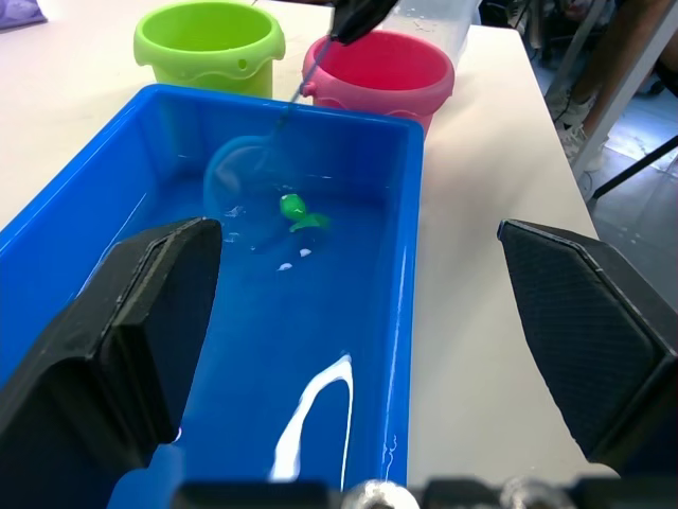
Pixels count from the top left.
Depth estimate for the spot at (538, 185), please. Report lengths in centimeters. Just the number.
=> 36.4
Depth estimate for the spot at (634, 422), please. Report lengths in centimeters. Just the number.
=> 6.1
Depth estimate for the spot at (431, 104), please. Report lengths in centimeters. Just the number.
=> 27.9
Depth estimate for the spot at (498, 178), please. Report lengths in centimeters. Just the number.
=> 36.7
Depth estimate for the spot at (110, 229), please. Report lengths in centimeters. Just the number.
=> 26.0
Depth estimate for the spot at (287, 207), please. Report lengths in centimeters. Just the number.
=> 28.2
